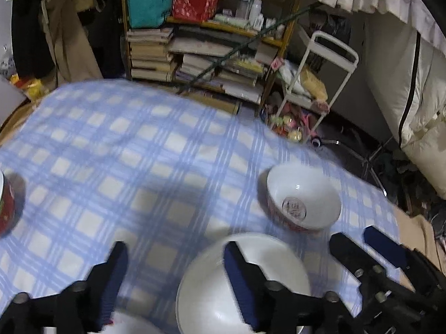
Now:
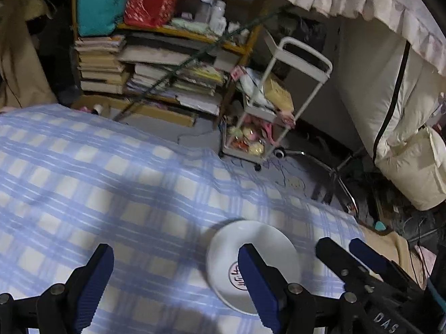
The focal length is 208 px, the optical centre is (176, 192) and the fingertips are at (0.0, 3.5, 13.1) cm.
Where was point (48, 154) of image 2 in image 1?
[125, 110]
